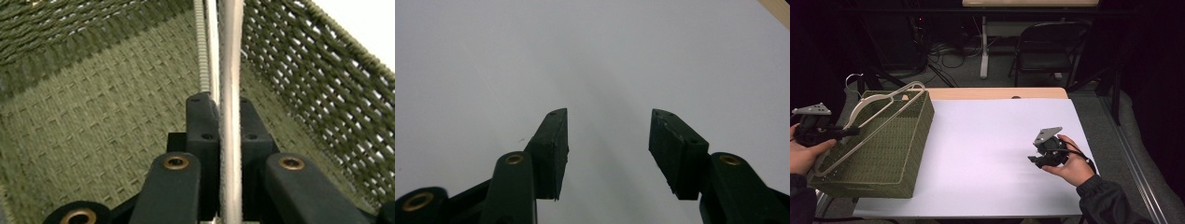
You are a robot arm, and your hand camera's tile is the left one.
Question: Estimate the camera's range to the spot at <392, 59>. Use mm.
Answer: 355 millimetres or so.

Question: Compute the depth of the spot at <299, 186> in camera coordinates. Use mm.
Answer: I'd say 68 millimetres.

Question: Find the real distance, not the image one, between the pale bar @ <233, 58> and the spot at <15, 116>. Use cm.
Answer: About 28.7 centimetres, straight-line.

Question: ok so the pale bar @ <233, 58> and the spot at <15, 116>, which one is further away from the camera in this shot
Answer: The spot at <15, 116> is further away.

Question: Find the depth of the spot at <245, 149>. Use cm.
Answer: Close to 8.6 centimetres.

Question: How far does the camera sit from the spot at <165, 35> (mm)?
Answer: Its depth is about 343 millimetres.

